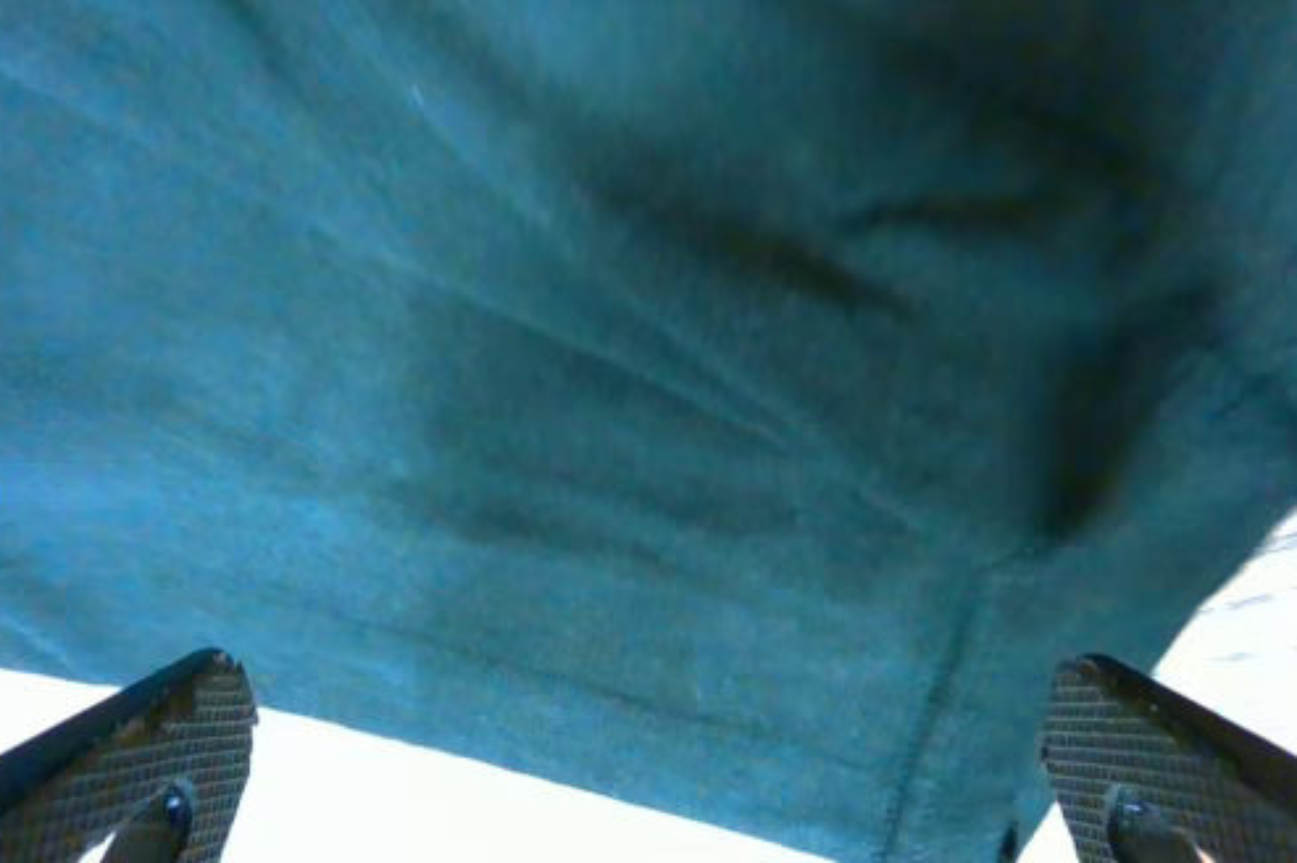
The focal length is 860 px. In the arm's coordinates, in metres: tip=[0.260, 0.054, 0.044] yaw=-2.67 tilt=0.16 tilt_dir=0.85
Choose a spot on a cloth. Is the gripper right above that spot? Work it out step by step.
Cloth: pixel (630, 332)
Going straight down, the gripper lands at: (699, 443)
Offset right in the image ≈ -0.011 m
Offset up in the image ≈ 0.019 m
Image right, in the arm's axes = (cos(yaw), sin(yaw)) = (cos(-2.67), sin(-2.67)) = (-0.891, -0.454)
Image up, in the arm's axes = (-sin(yaw), cos(yaw)) = (0.454, -0.891)
Move = offset right * image right + offset up * image up = -0.011 * (-0.891, -0.454) + 0.019 * (0.454, -0.891) = (0.018, -0.012) m
Goal = tip + move = (0.260, 0.054) + (0.018, -0.012) = (0.278, 0.042) m
Length of the move = sqrt(0.018^2 + (-0.012)^2) = 0.022 m
Lined up (within 0.02 m)? 0.022 >= 0.02, so no
